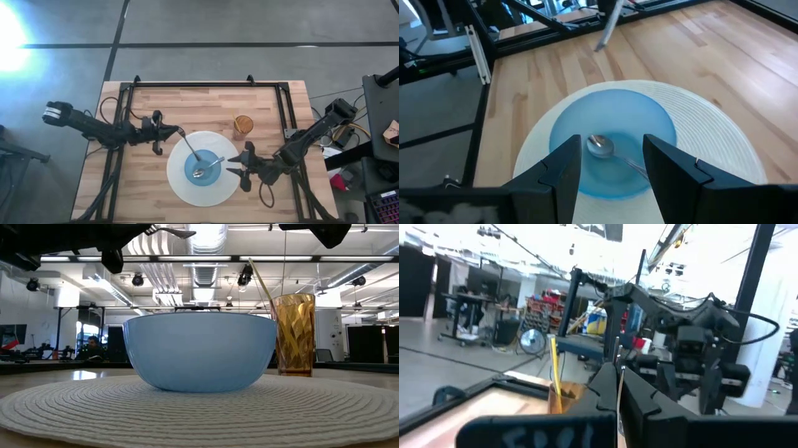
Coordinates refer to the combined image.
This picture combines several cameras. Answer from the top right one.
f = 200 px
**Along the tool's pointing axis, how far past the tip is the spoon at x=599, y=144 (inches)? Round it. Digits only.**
8

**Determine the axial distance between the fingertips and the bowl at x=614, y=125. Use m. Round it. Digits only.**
0.22

